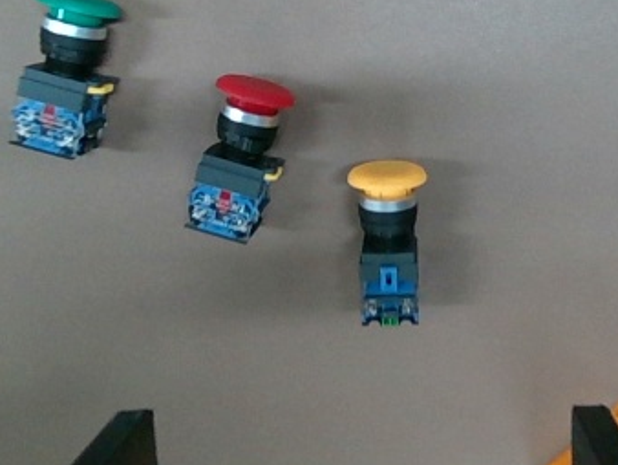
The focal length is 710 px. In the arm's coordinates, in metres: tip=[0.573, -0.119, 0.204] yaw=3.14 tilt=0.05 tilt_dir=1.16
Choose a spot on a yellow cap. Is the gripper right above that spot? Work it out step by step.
Yellow cap: at (388, 178)
Where the gripper would land: (391, 223)
Error right in the picture: about -0.001 m
Error up in the picture: about 0.022 m
Picture right, in the arm's axes = (cos(yaw), sin(yaw)) = (cos(3.14), sin(3.14)) = (-1.000, 0.002)
Picture up, in the arm's axes = (-sin(yaw), cos(yaw)) = (-0.002, -1.000)
Move = error right * picture right + error up * picture up = -0.001 * (-1.000, 0.002) + 0.022 * (-0.002, -1.000) = (0.001, -0.022) m
Goal = tip + move = (0.573, -0.119) + (0.001, -0.022) = (0.574, -0.141) m
Distance to move = sqrt(0.001^2 + (-0.022)^2) = 0.022 m
Lined up (within 0.02 m)? 0.022 >= 0.02, so no
